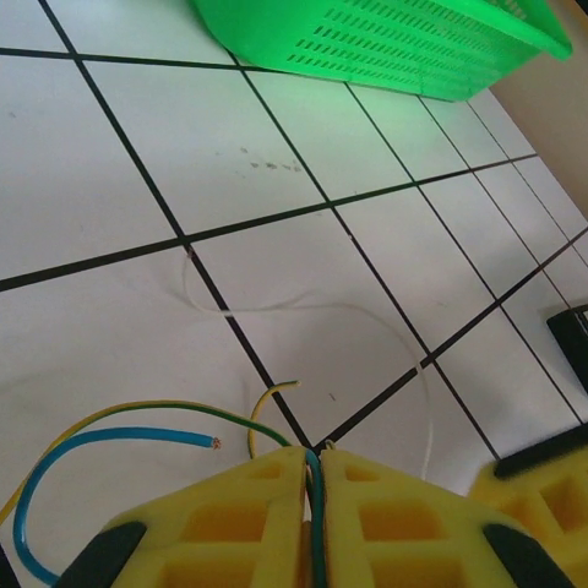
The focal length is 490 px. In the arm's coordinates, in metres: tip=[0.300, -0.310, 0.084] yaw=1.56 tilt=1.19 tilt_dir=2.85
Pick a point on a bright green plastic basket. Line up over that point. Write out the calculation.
Bright green plastic basket: pixel (444, 49)
Going straight down, the gripper lands at: (166, 536)
Error right in the picture ≈ 0.122 m
Error up in the picture ≈ 0.315 m
Picture right, in the arm's axes = (cos(yaw), sin(yaw)) = (cos(1.56), sin(1.56)) = (0.011, 1.000)
Picture up, in the arm's axes = (-sin(yaw), cos(yaw)) = (-1.000, 0.011)
Move = error right × picture right + error up × picture up = 0.122 × (0.011, 1.000) + 0.315 × (-1.000, 0.011) = (-0.314, 0.125) m
New position = tip + move = (0.300, -0.310) + (-0.314, 0.125) = (-0.014, -0.185) m
Distance to move = √((-0.314)² + 0.125²) = 0.338 m
Lined up already (within 0.02 m)? 0.338 ≥ 0.02, so no
